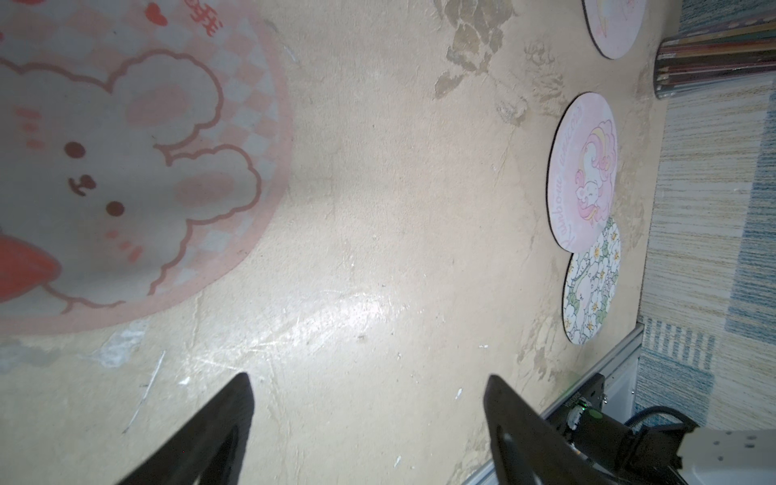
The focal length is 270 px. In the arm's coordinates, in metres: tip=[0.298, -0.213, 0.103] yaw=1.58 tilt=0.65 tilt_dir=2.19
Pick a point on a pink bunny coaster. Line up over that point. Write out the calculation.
Pink bunny coaster: pixel (125, 168)
Going straight down, the gripper lands at: (306, 308)
Gap right in the picture ≈ -0.077 m
Gap up in the picture ≈ 0.076 m
Picture right, in the arm's axes = (cos(yaw), sin(yaw)) = (cos(1.58), sin(1.58)) = (-0.009, 1.000)
Picture up, in the arm's axes = (-sin(yaw), cos(yaw)) = (-1.000, -0.009)
Move = gap right × picture right + gap up × picture up = -0.077 × (-0.009, 1.000) + 0.076 × (-1.000, -0.009) = (-0.075, -0.078) m
New position = tip + move = (0.298, -0.213) + (-0.075, -0.078) = (0.223, -0.291) m
Distance to move = √((-0.075)² + (-0.078)²) = 0.108 m
Lined up before the move (within 0.02 m)? 0.108 ≥ 0.02, so no
